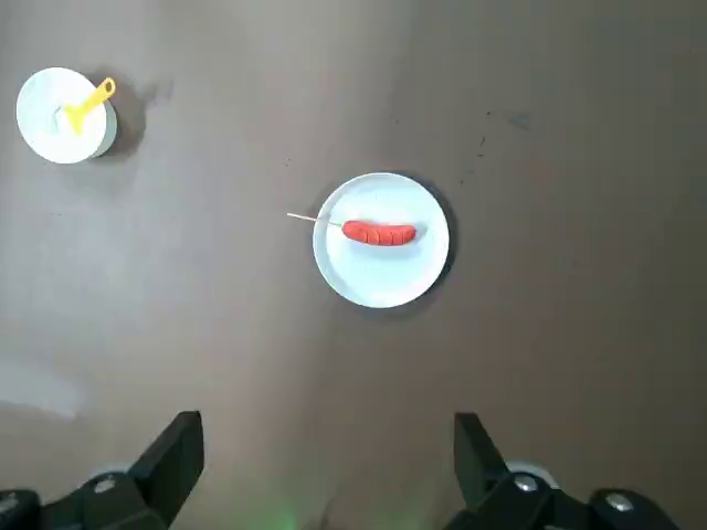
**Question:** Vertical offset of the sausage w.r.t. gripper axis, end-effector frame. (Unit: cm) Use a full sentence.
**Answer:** The up/down move of the end effector in its own frame that lines it up with the sausage is 5.3 centimetres up.

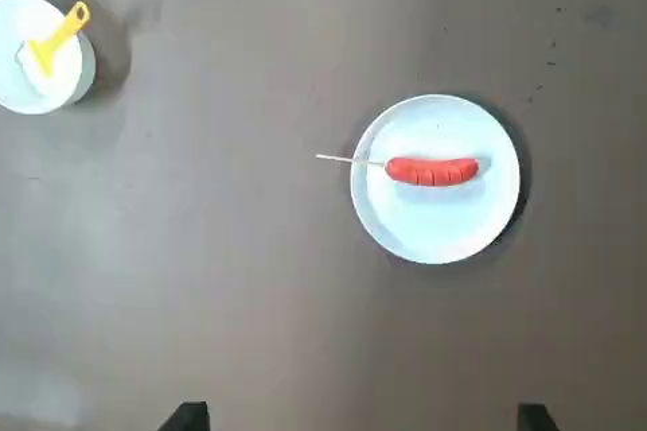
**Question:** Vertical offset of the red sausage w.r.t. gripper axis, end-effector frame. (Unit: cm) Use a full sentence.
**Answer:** The up/down move of the end effector in its own frame that lines it up with the red sausage is 6.7 centimetres up.

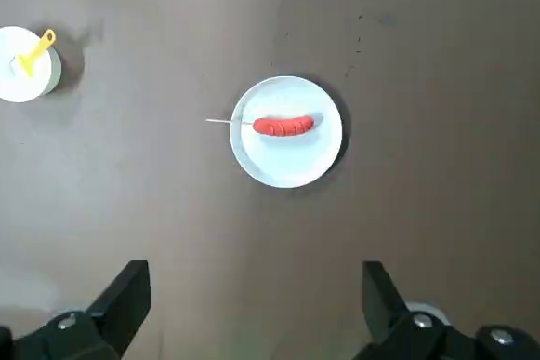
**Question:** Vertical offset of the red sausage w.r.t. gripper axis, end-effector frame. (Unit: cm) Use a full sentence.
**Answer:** The up/down move of the end effector in its own frame that lines it up with the red sausage is 2.3 centimetres up.

